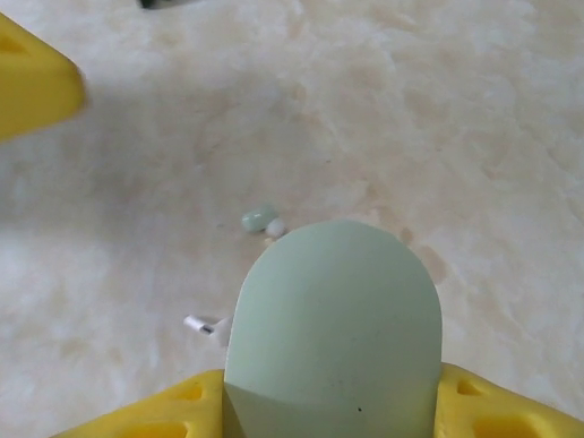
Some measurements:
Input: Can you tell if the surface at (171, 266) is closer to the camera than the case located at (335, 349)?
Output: no
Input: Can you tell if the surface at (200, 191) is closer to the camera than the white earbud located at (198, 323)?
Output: no
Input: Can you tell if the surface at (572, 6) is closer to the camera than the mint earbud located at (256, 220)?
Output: no
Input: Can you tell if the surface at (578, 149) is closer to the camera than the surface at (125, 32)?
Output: yes
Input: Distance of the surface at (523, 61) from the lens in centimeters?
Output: approximately 31.1 centimetres
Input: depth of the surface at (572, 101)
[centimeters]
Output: approximately 29.4 centimetres
